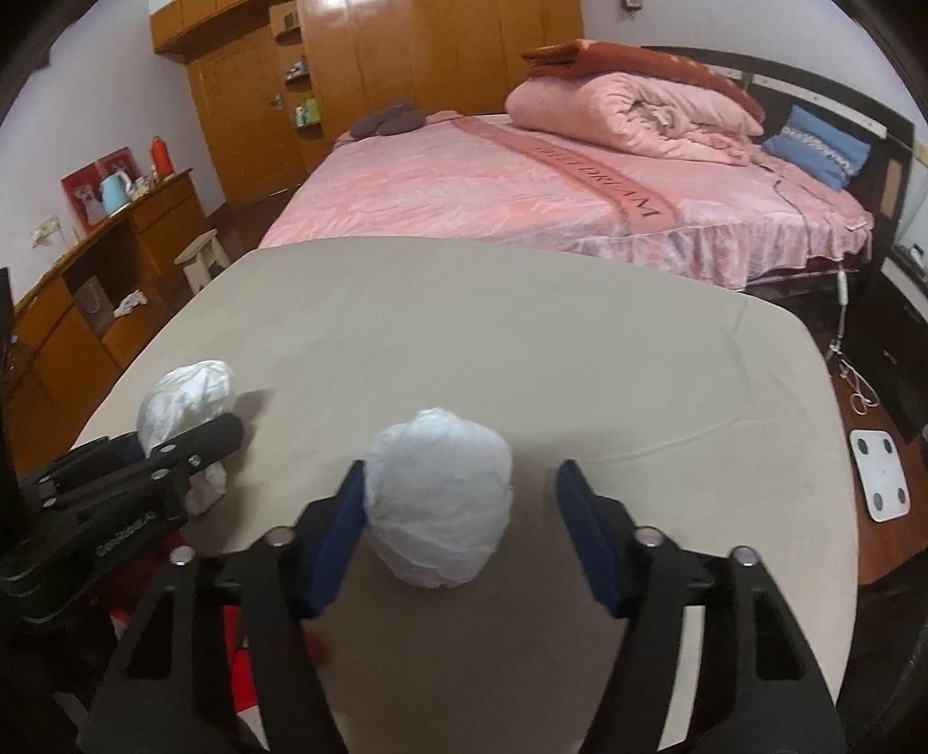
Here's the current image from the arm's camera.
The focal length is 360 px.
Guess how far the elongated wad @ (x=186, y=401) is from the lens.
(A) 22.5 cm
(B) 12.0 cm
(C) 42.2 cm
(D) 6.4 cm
B
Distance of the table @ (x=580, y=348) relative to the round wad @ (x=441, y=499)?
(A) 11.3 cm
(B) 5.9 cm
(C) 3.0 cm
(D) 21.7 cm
A
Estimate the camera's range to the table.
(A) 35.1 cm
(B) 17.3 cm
B
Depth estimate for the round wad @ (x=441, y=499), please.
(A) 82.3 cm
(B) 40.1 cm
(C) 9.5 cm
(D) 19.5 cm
C
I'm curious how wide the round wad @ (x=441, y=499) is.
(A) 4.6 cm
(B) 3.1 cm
A
